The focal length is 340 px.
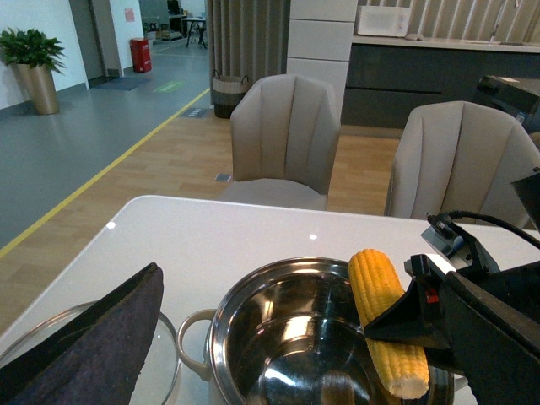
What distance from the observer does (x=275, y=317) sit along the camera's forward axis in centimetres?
42.7

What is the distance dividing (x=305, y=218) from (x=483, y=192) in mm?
748

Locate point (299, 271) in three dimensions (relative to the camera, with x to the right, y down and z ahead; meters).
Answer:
(0.038, 0.080, 0.422)

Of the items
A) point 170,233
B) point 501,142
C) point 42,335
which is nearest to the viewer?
point 42,335

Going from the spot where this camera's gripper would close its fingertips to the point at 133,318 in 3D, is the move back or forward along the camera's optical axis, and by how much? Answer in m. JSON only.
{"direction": "back", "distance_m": 0.020}

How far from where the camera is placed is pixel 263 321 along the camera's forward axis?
0.42 metres

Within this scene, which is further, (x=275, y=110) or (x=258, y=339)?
(x=275, y=110)

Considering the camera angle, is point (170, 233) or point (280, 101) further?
point (280, 101)

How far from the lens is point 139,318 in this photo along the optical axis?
0.09 metres

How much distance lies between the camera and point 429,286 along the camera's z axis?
0.24m

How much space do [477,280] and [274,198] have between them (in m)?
1.21

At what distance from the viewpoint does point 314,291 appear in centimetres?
42.9

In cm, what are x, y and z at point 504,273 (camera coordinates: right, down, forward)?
(16.4, 4.7, 23.3)

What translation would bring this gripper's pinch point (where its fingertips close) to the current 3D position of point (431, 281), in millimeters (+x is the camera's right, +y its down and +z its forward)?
(109, 33, 141)

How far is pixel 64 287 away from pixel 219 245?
284mm

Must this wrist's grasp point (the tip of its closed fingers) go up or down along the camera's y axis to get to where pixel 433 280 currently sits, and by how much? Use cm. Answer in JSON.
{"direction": "down", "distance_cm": 3.1}

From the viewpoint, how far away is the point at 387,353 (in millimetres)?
269

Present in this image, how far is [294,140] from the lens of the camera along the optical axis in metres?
1.50

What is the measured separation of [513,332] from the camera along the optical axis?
0.07 m

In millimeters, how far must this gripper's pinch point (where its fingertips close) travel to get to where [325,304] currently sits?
352

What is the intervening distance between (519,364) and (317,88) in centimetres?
142.7

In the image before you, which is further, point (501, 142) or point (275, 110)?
point (275, 110)

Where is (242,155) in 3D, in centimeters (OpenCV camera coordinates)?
(-12.0, -23.1, 151.6)

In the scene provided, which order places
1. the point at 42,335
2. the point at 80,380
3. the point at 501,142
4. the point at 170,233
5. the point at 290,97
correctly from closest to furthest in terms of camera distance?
the point at 80,380 < the point at 42,335 < the point at 170,233 < the point at 501,142 < the point at 290,97

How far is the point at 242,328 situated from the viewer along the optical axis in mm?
388

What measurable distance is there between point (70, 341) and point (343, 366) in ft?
1.33

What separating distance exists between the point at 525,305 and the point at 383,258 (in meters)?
0.13
